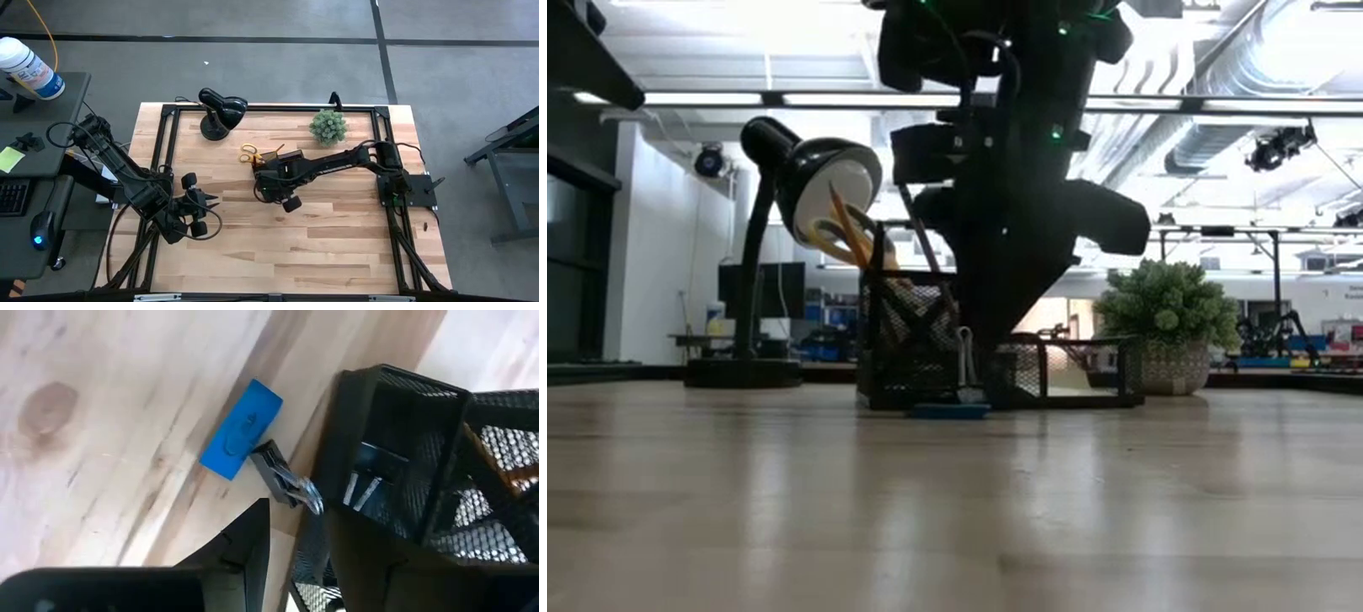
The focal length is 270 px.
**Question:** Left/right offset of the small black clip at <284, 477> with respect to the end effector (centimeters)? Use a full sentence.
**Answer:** Laterally, the small black clip at <284, 477> lies away from the gripper tips by 0.5 cm left.

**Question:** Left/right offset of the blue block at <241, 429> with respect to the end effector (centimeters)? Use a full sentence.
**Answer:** Laterally, the blue block at <241, 429> lies away from the gripper tips by 2.6 cm left.

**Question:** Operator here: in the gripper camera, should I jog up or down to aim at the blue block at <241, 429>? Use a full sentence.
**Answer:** For pointing at the blue block at <241, 429>, the required shift in the wrist image is up.

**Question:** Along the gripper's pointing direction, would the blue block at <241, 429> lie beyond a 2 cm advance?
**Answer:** Yes.

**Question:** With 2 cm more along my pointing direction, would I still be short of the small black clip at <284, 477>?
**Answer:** Yes.

